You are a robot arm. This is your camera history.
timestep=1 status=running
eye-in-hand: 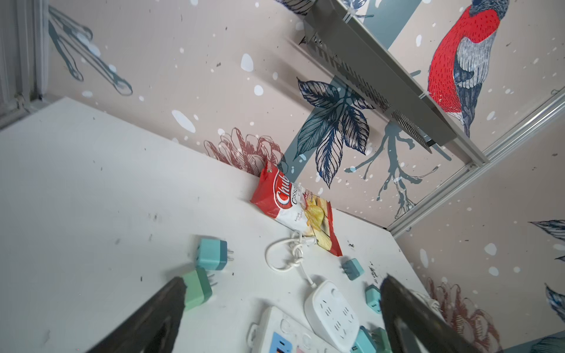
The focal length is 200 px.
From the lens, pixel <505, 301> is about 57.5 cm away.
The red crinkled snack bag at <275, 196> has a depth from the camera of 47.8 cm.
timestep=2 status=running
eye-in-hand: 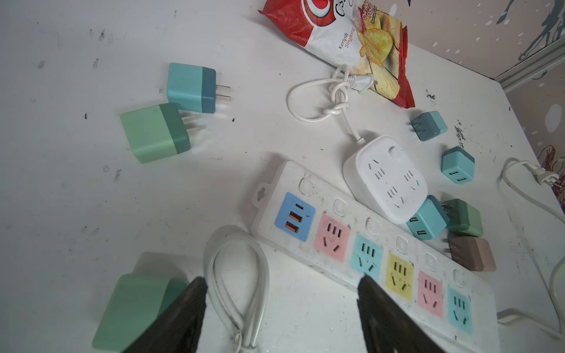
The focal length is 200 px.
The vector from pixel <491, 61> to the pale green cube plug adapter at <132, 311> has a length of 88.1 cm.
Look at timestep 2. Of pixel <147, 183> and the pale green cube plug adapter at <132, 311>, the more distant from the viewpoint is pixel <147, 183>.
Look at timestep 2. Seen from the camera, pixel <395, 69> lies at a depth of 35.0 cm.
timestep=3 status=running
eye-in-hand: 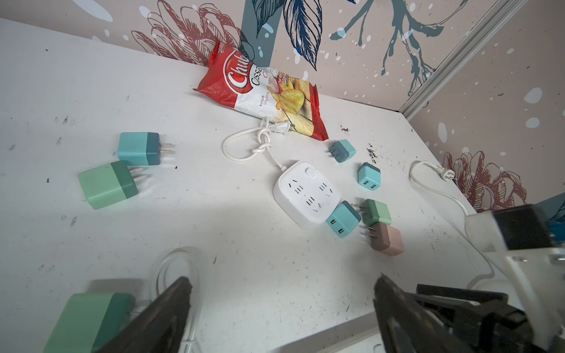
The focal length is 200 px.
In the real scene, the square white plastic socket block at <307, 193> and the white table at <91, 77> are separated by 41.0 cm, point to point.
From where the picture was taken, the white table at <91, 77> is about 33.9 cm away.
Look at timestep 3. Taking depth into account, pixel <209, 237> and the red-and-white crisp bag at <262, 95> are 27.2 cm apart.
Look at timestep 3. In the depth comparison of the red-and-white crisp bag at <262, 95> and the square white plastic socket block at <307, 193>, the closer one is the square white plastic socket block.
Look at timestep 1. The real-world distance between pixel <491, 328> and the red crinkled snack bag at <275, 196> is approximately 74.5 cm.
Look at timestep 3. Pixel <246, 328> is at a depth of 21.9 cm.
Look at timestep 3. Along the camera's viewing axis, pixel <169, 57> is 46.6 cm out.
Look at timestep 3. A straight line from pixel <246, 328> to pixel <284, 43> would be 55.3 cm long.
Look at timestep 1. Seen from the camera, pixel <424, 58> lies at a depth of 50.9 cm.
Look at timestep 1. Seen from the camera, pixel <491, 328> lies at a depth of 58.4 cm.
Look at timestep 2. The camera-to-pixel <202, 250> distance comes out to 18.0 cm.
